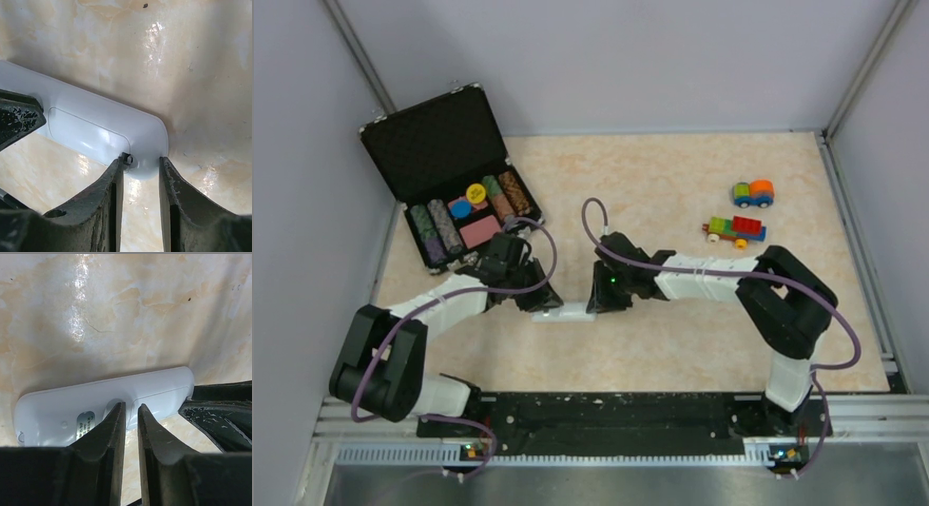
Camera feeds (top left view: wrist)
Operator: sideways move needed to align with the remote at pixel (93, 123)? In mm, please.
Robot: left: 27 mm
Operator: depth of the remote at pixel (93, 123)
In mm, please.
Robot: around 146 mm
